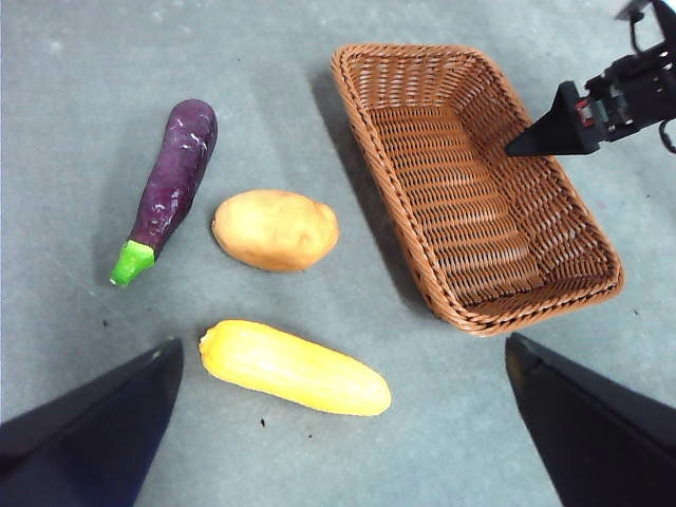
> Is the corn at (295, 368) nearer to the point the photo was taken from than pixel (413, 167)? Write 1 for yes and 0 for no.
1
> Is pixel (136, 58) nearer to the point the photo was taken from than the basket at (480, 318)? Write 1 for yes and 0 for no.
0
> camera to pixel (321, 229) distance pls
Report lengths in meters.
0.355 meters
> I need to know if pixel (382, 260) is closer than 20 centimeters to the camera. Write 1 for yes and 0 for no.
0
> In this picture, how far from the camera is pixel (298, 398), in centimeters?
31.6 centimeters
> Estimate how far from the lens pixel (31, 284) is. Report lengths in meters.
0.323 meters
